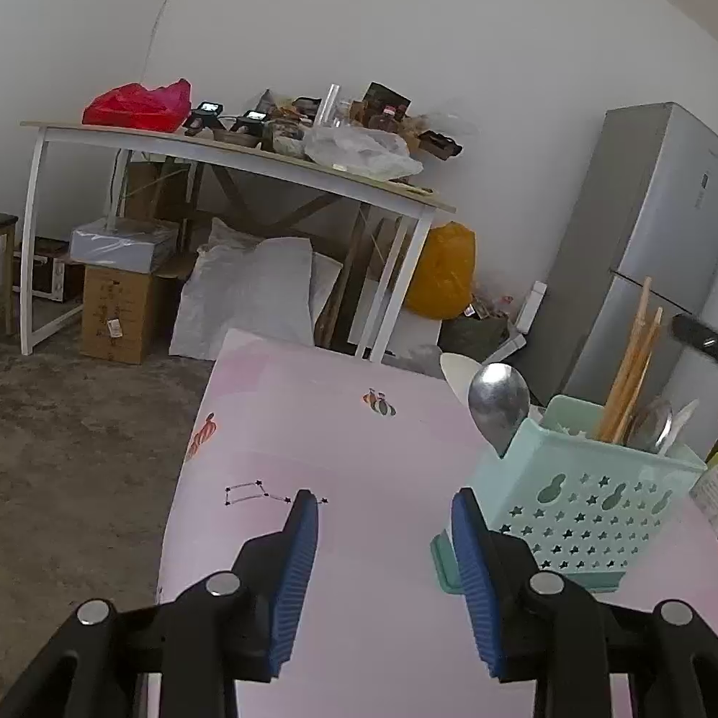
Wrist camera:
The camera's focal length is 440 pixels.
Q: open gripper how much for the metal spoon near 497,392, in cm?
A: Around 4 cm, I'd say.
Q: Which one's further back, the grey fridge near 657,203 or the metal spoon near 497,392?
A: I think the grey fridge.
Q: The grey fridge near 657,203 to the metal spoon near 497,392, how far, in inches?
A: The distance is about 73 in.
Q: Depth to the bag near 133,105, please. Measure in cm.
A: Somewhere near 84 cm.
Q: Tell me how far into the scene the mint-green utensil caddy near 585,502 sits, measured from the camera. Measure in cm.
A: It's roughly 27 cm from the lens.
